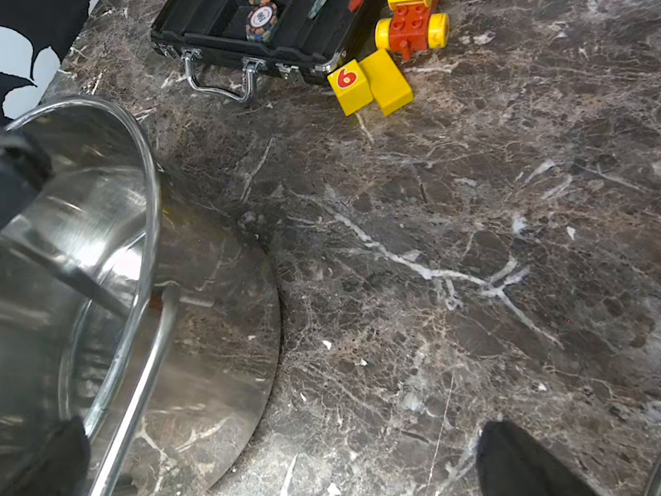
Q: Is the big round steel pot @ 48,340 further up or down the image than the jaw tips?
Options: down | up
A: up
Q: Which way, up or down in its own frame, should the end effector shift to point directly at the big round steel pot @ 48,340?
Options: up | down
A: down
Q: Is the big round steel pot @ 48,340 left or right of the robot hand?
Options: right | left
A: left
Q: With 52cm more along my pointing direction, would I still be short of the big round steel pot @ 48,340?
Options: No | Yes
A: No
